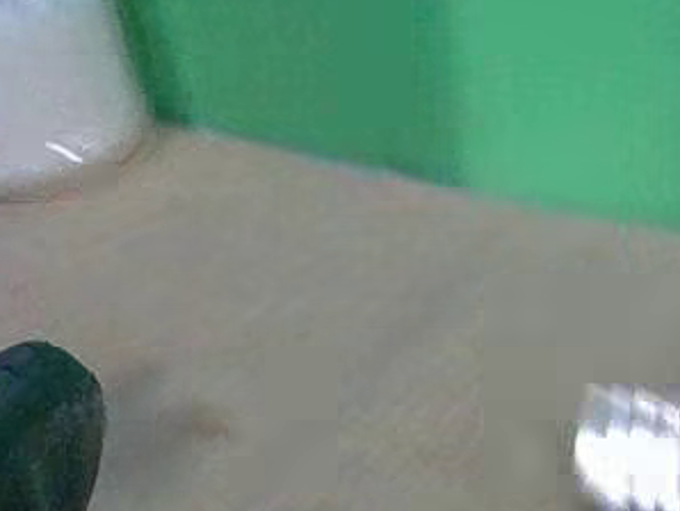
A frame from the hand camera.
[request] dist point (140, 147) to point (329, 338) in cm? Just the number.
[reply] 21.9
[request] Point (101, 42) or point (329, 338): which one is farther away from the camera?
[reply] point (101, 42)
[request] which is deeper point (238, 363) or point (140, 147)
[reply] point (140, 147)
